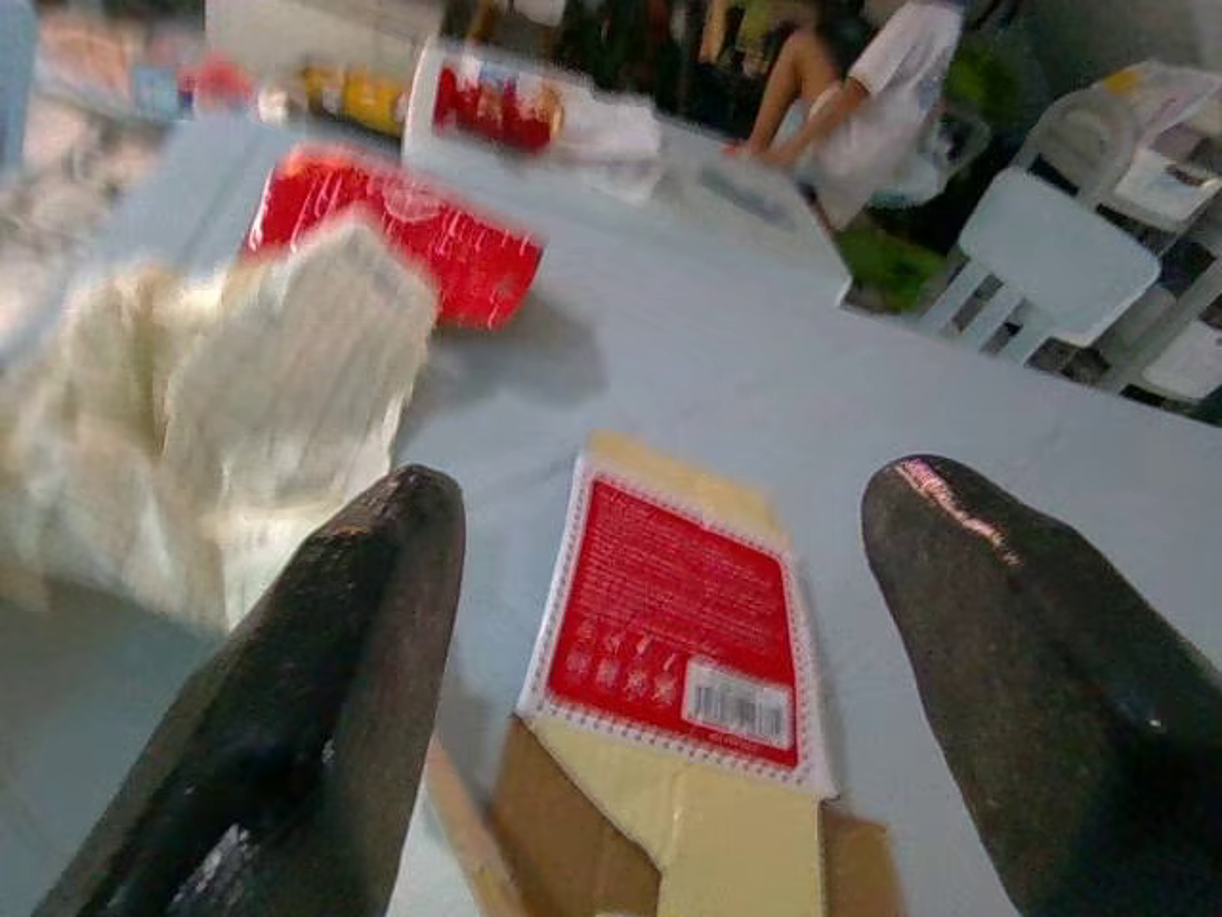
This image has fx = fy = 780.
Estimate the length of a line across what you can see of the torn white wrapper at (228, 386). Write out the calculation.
Physical size ≈ 13.7 cm
Endpoints: (42, 574), (378, 237)
Size in pixels = √((378 − 42)² + (574 − 237)²) = 476 px
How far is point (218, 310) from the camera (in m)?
0.225
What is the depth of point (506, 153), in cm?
108.8
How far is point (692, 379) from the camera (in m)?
0.352
